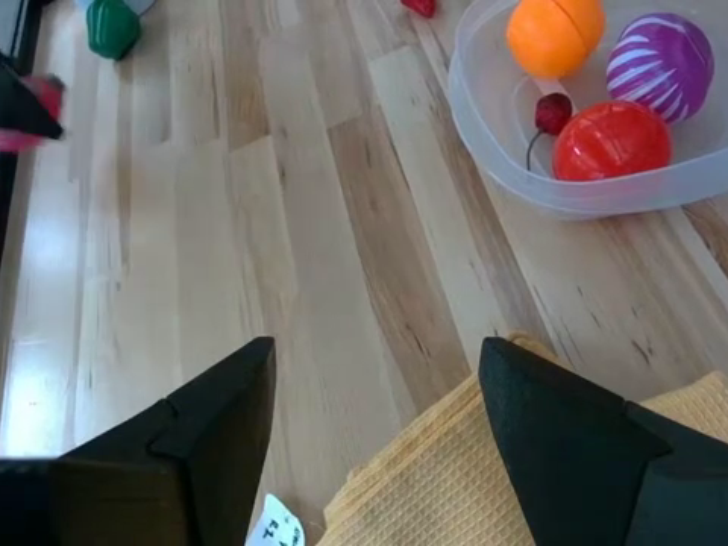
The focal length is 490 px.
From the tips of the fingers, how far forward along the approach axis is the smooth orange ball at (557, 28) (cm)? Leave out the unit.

21.3

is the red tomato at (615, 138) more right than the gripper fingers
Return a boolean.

true

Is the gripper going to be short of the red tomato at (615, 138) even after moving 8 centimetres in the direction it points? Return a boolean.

true

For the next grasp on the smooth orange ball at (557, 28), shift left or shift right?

right

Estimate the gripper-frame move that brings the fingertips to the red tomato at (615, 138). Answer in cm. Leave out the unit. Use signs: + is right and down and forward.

[12.5, -3.8, 15.7]

